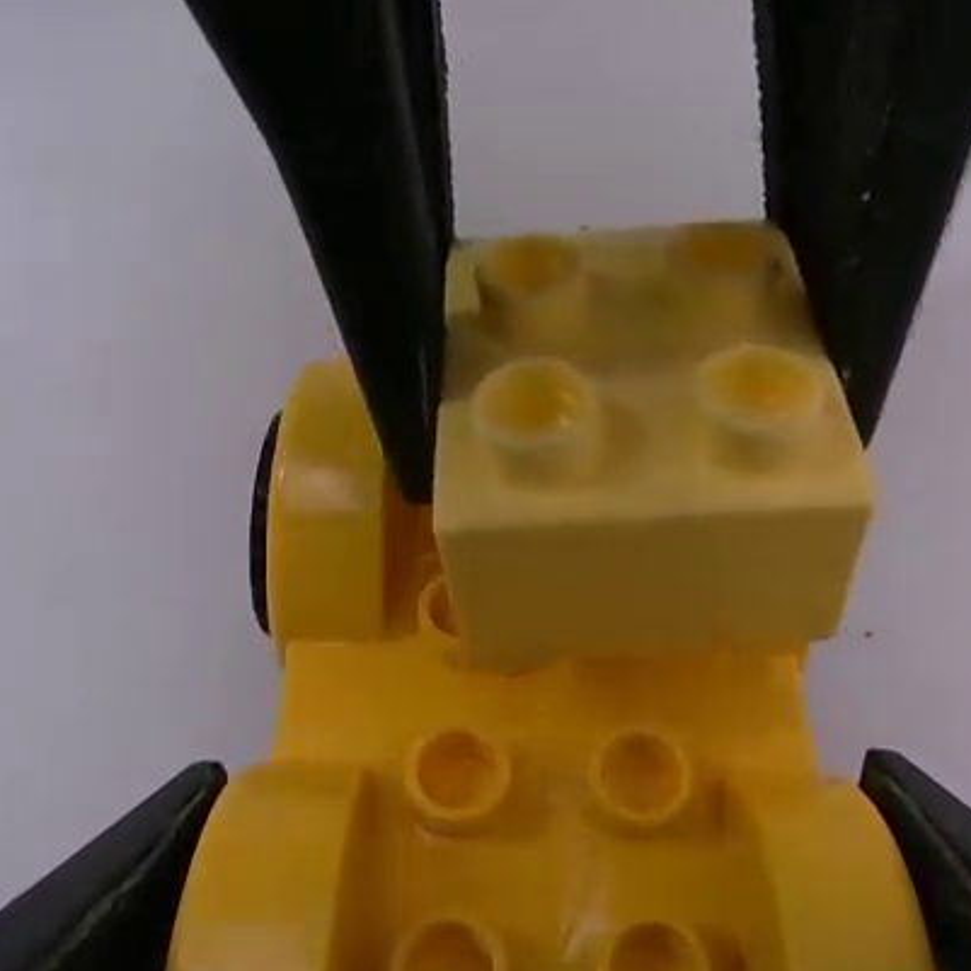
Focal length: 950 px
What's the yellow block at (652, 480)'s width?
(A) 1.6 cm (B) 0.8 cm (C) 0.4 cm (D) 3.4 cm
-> D
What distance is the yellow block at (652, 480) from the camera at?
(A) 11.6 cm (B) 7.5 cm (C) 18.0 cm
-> B
